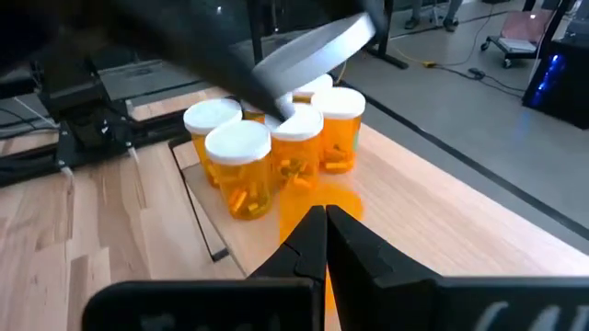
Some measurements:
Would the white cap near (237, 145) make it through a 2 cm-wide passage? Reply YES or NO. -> NO
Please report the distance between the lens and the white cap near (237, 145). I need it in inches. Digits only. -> 7.8
